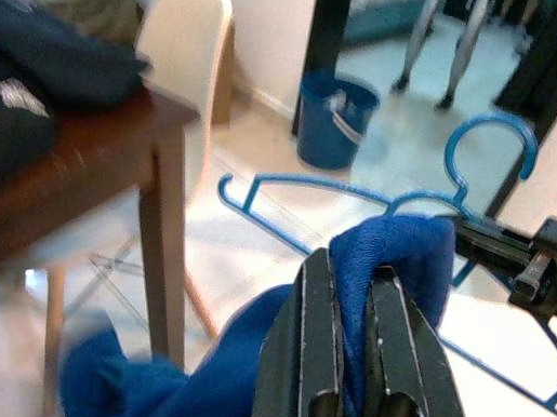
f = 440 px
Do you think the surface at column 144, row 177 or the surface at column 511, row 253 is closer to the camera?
the surface at column 511, row 253
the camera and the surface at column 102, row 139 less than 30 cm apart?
no
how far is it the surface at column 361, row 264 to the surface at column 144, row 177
47.0 cm
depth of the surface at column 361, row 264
8.8 cm
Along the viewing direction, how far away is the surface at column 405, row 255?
9.7 cm
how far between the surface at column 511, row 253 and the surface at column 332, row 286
24.7 cm
